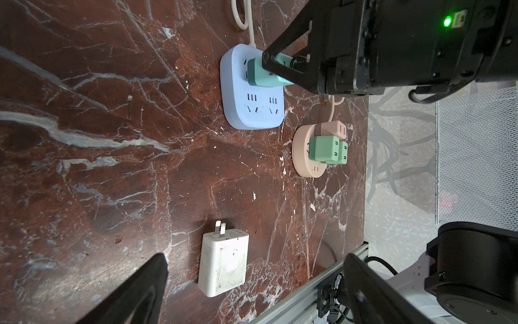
Q1. Suppose scene points in front of the lens get negative z values. Which object's z is the maximum of the two, the white charger or the pink adapter?
A1. the white charger

Q2. To push the pink adapter toward the white charger, which side of the pink adapter does my hand go on, right or left, from the camera's view?
A2. right

Q3. Is it wrong to say the round pink socket isn't to the right of the white charger?
A3. yes

Q4. If the lens is focused on the pink adapter, should I tell the photographer to turn the focus nearer or farther to sharpen the white charger?
A4. nearer

Q5. If y grows downward from the top of the photo, does the round pink socket have a bigger y than the white charger?
A5. no

